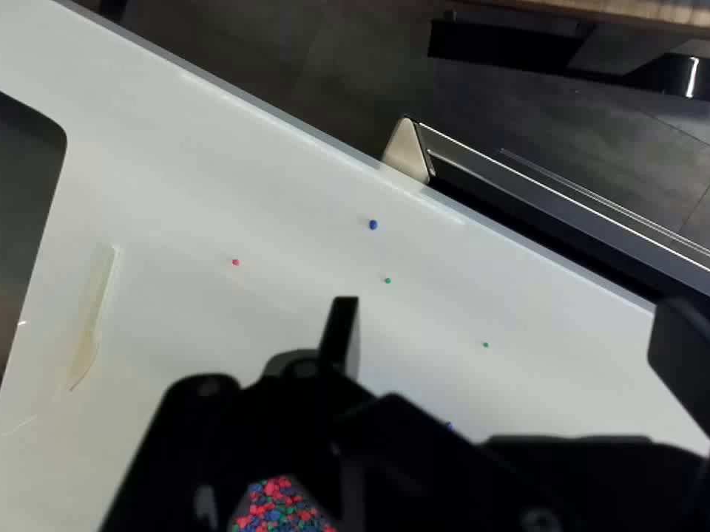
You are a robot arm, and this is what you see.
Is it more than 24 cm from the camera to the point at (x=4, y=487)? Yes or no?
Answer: yes
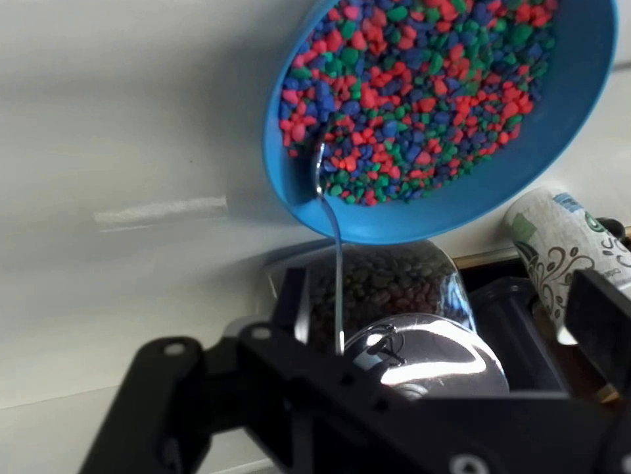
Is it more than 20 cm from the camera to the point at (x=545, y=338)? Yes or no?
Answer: yes
